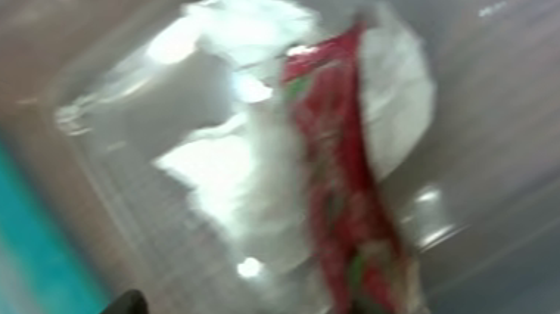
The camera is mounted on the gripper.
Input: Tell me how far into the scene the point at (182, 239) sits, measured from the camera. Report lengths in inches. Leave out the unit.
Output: 9.8
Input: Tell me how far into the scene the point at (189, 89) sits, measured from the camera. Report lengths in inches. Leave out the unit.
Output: 9.4
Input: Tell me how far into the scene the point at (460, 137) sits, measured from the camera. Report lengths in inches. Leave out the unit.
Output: 9.3
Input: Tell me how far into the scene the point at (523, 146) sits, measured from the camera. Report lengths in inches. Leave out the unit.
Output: 9.2
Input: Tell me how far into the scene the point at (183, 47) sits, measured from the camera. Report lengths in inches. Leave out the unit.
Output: 9.4
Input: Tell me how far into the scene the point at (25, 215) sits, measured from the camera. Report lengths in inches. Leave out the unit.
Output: 10.2
